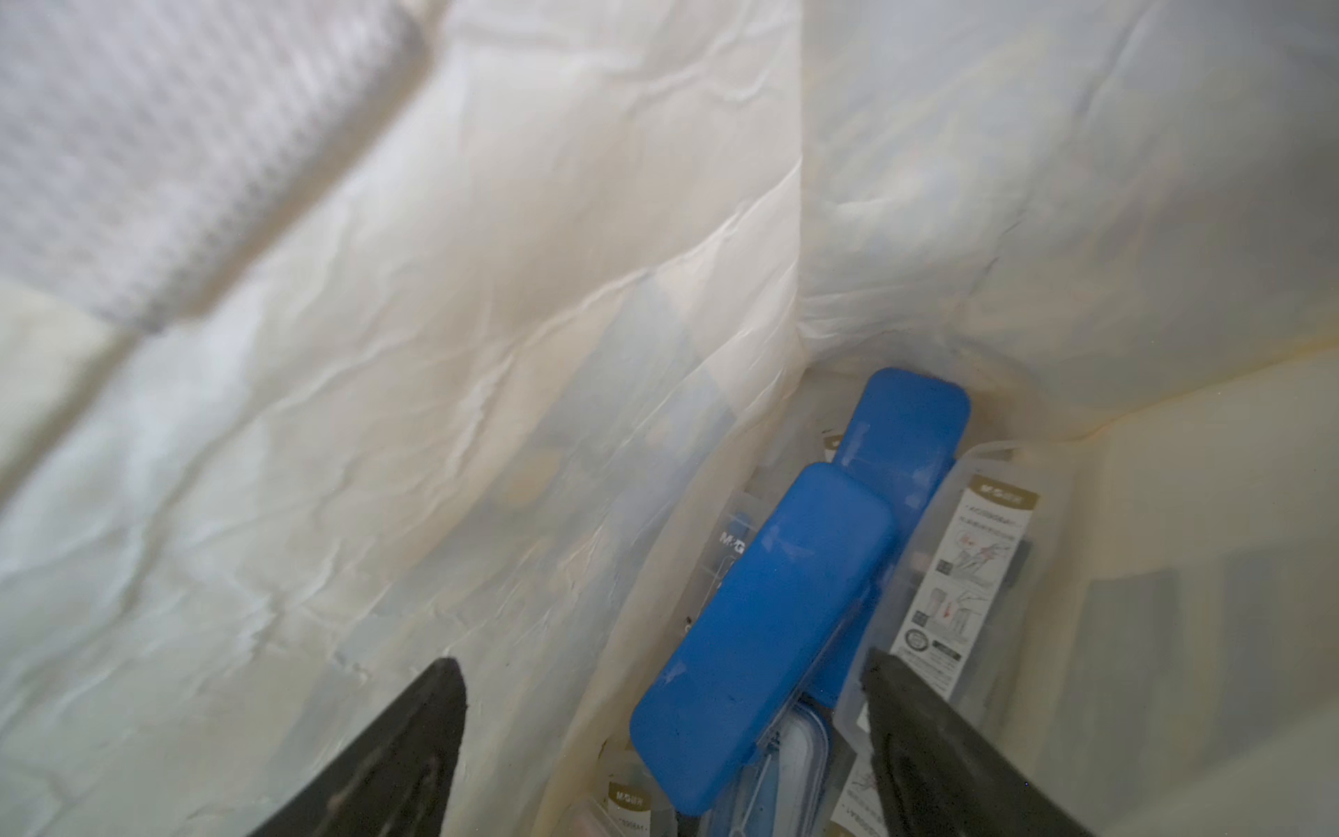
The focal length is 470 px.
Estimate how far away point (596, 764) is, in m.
0.236
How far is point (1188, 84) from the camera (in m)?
0.082
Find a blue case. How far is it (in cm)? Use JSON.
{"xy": [727, 684], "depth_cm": 20.6}
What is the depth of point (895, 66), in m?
0.093
